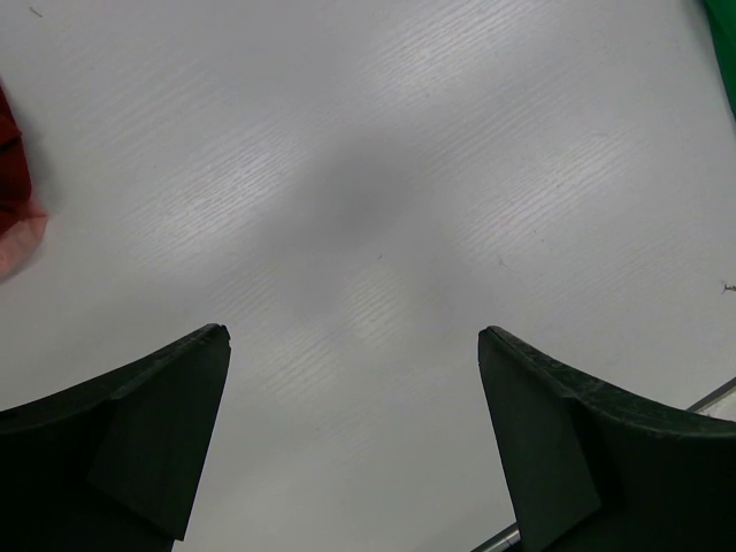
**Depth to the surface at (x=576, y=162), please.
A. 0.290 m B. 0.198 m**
A.

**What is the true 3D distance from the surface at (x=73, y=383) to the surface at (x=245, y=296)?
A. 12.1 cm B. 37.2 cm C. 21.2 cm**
A.

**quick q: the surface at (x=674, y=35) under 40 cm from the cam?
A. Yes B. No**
A.

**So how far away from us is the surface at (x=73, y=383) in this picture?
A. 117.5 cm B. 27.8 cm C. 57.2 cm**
B.

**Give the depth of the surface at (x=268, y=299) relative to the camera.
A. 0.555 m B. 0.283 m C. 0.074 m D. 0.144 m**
B.

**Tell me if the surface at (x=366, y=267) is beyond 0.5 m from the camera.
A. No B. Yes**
A.

